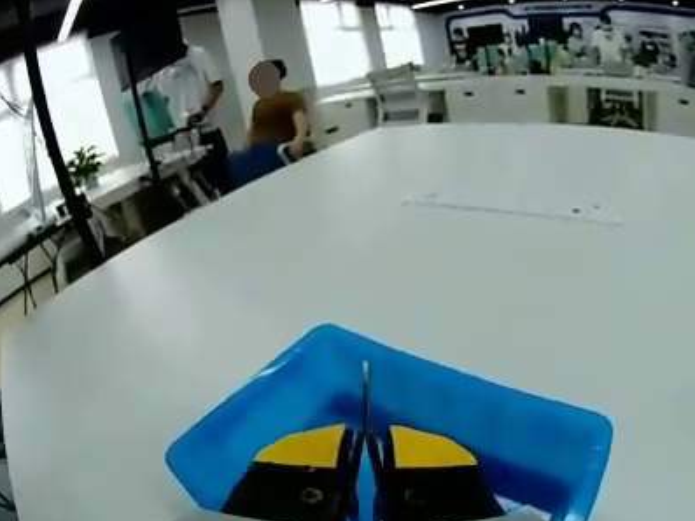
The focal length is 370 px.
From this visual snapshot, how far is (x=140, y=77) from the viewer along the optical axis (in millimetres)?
1522

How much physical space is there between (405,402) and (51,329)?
0.504 m

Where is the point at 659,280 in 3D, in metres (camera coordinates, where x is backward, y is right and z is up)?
(-0.237, 0.270, -0.020)

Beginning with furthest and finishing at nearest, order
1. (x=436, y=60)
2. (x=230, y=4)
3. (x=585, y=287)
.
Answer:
1. (x=436, y=60)
2. (x=230, y=4)
3. (x=585, y=287)

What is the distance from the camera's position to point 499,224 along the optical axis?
0.394 metres

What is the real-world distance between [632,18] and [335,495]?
6.812 m

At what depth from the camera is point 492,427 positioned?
15.2 centimetres

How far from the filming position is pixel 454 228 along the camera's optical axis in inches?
16.14

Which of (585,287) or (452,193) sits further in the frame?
(452,193)

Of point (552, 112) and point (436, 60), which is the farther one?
point (436, 60)

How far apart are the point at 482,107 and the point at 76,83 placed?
4292 millimetres

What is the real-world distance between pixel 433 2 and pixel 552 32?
2.174 m

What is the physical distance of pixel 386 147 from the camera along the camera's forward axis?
86.3cm

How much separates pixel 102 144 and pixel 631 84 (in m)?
5.146

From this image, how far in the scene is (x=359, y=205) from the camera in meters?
0.536

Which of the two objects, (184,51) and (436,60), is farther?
(436,60)

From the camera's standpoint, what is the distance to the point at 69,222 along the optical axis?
0.639 meters

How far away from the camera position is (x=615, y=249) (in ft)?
0.967

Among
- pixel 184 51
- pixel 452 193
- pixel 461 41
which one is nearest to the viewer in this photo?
pixel 452 193

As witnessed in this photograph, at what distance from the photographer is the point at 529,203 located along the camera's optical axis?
1.399 ft

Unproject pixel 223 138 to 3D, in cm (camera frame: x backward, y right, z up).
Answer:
(-239.6, -87.9, 84.5)

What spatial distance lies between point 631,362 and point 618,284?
0.308ft

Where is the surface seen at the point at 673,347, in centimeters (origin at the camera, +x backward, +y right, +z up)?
(-17.8, 22.5, -6.3)
